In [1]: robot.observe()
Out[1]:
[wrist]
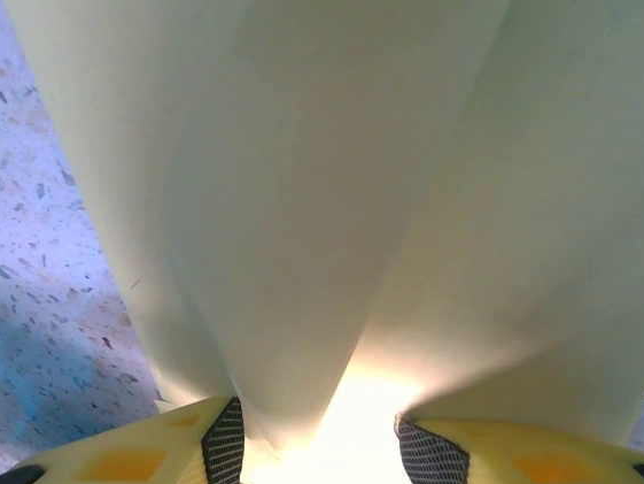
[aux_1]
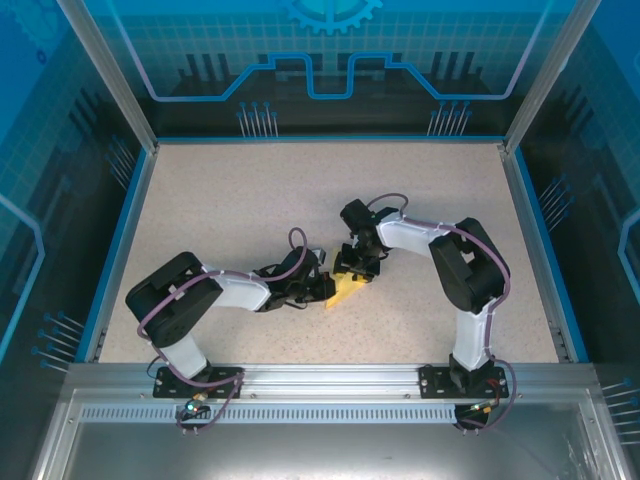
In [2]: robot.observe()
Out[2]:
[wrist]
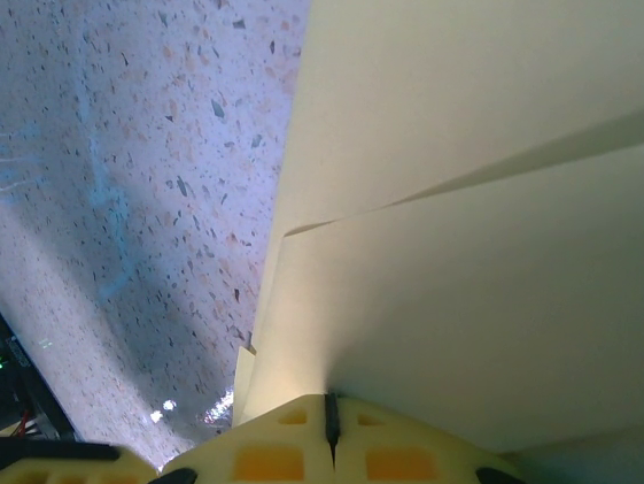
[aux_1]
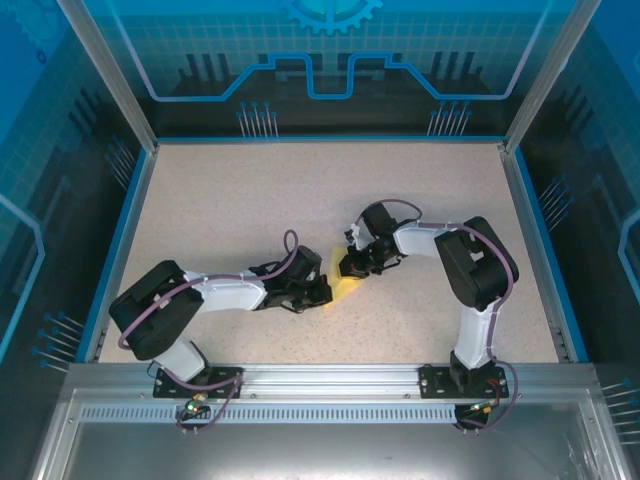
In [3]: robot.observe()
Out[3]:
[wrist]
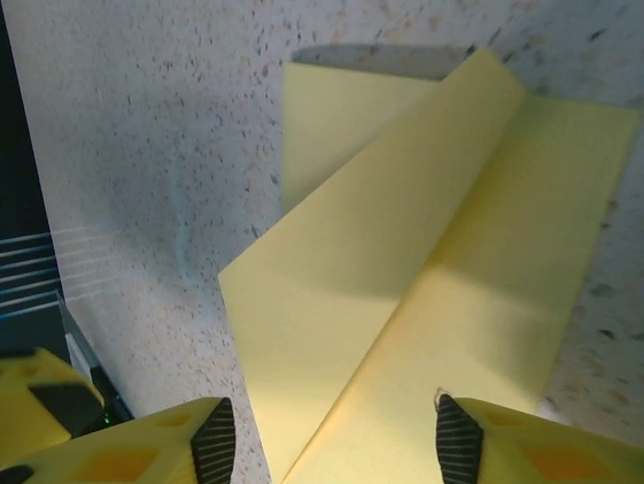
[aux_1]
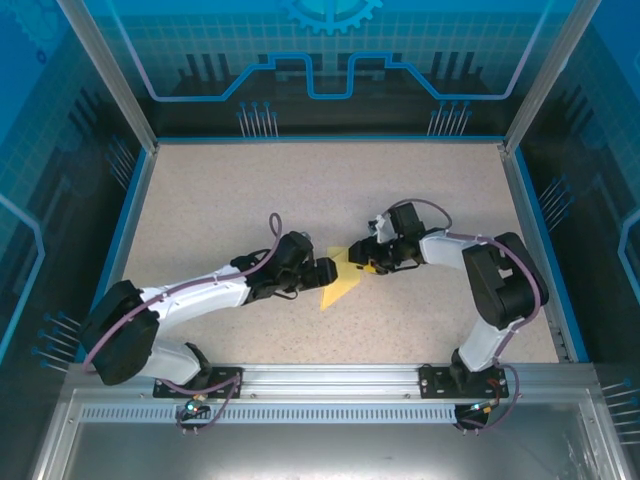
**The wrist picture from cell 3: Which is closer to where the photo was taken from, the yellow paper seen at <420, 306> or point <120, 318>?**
The yellow paper seen at <420, 306>

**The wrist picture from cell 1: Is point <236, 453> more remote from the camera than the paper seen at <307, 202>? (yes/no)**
Yes

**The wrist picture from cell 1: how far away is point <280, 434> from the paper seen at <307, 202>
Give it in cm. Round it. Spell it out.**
Six centimetres

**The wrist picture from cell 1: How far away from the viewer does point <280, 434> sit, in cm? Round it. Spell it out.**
Ten centimetres

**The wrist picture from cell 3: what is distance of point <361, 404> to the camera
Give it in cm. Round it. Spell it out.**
Fourteen centimetres

